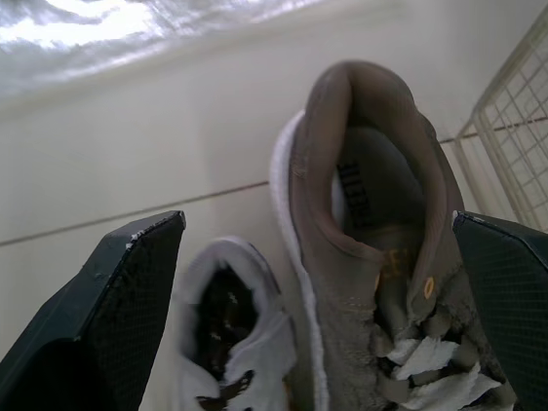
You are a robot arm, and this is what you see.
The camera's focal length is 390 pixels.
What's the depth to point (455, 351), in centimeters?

14.4 centimeters

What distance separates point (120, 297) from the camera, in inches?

2.6 inches

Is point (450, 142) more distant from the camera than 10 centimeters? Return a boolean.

True

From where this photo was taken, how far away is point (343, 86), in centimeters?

16.2 centimeters

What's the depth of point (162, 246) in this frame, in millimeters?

83 millimeters

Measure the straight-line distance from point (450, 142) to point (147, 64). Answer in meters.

0.201 meters

